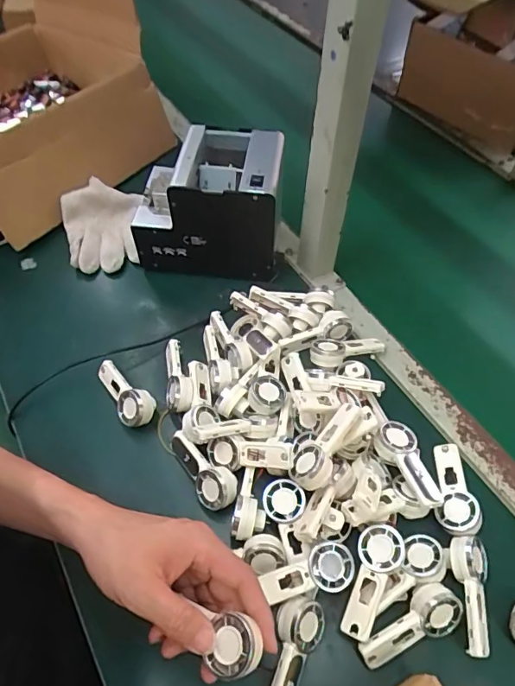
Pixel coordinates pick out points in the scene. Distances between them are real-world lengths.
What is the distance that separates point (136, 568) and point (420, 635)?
9.90 inches

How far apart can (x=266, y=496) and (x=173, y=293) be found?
31.5 centimetres

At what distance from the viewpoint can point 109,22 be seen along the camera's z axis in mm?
779

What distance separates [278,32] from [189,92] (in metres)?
0.318

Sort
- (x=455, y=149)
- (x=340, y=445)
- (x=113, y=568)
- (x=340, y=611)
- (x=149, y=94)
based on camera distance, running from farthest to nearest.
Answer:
(x=455, y=149), (x=149, y=94), (x=340, y=445), (x=340, y=611), (x=113, y=568)

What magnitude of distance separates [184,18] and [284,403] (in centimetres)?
105.6

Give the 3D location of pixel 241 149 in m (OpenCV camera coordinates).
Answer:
(-0.021, -0.250, 0.624)

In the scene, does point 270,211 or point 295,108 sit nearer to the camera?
point 270,211

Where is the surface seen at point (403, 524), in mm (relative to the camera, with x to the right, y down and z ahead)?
(142, 177, 470)

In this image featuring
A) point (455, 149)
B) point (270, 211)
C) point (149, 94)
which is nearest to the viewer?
point (270, 211)

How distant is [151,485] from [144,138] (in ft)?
1.762

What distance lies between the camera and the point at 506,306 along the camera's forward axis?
0.679m

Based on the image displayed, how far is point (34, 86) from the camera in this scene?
2.872 ft

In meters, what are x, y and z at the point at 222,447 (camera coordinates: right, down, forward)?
(-0.036, 0.108, 0.494)

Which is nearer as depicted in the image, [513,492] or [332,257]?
[513,492]

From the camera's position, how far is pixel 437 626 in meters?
0.411

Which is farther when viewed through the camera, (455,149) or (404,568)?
(455,149)

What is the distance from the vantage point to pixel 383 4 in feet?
1.740

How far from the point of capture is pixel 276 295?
2.019ft

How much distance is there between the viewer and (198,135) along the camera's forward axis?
1.889 feet

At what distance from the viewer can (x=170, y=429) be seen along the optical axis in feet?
1.859

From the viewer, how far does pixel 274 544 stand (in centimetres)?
44.1

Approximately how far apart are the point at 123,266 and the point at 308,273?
0.257 meters
